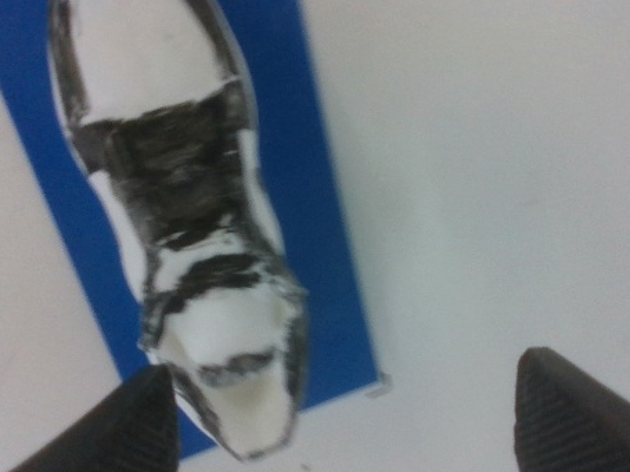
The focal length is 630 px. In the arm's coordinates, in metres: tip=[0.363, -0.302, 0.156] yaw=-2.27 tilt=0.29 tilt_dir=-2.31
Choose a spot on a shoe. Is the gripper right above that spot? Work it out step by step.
Shoe: at (155, 100)
Going straight down, the gripper lands at: (293, 281)
Offset right in the image ≈ -0.029 m
Offset up in the image ≈ 0.048 m
Image right, in the arm's axes = (cos(yaw), sin(yaw)) = (cos(-2.27), sin(-2.27)) = (-0.644, -0.765)
Image up, in the arm's axes = (-sin(yaw), cos(yaw)) = (0.765, -0.644)
Move = offset right * image right + offset up * image up = -0.029 * (-0.644, -0.765) + 0.048 * (0.765, -0.644) = (0.055, -0.009) m
Target = tip + move = (0.363, -0.302) + (0.055, -0.009) = (0.418, -0.311) m
Distance to move = sqrt(0.055^2 + (-0.009)^2) = 0.056 m
Lined up (within 0.02 m)? 0.056 >= 0.02, so no
